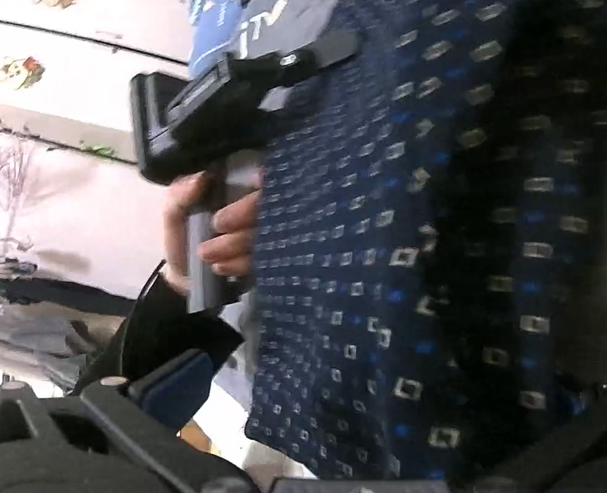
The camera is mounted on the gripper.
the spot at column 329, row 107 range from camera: 9.3 in
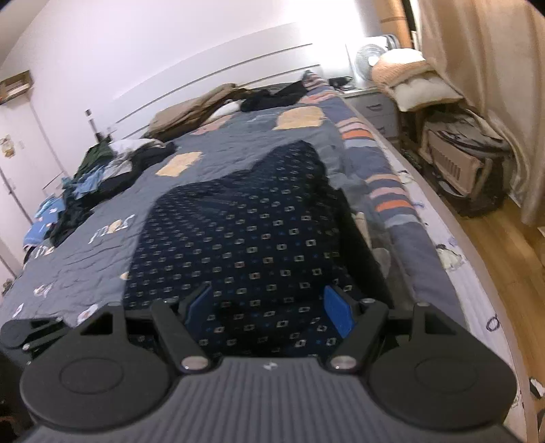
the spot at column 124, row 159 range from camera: 41.8 in
